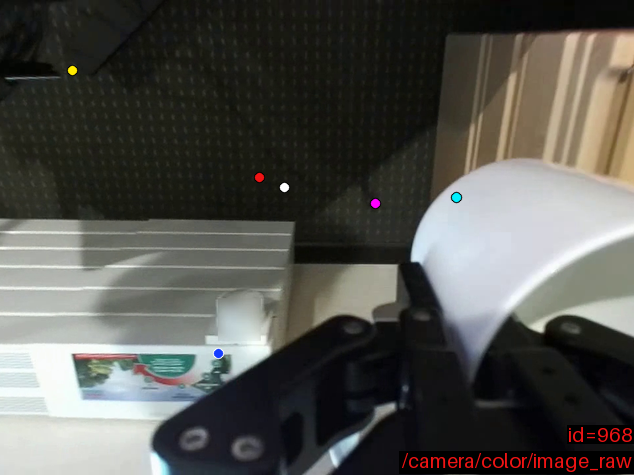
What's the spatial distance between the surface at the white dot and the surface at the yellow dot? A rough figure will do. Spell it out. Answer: five hundred twenty-seven millimetres
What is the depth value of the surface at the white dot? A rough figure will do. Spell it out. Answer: one thousand two hundred three millimetres
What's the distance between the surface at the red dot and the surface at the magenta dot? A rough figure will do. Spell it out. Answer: two hundred ninety-two millimetres
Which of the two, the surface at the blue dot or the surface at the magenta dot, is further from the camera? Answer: the surface at the magenta dot
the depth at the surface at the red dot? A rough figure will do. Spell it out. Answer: one thousand one hundred ninety-three millimetres
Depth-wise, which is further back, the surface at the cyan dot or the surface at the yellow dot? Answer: the surface at the yellow dot
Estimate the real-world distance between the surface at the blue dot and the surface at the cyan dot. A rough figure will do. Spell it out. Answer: five hundred three millimetres
